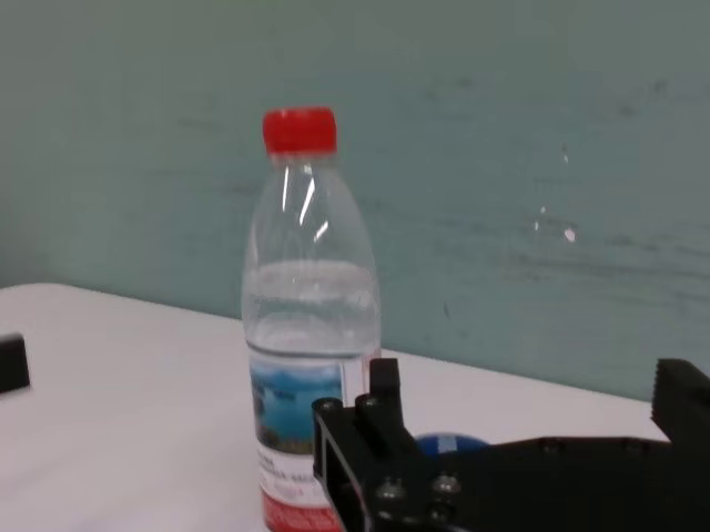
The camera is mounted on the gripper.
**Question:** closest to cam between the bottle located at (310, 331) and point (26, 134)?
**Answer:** bottle located at (310, 331)

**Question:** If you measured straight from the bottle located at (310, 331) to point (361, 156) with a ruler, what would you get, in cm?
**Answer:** 35.3

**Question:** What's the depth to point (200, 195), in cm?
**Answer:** 73.1

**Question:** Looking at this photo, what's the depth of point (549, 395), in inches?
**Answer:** 20.9

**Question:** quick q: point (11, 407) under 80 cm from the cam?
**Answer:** Yes

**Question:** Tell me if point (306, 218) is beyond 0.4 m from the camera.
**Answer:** No

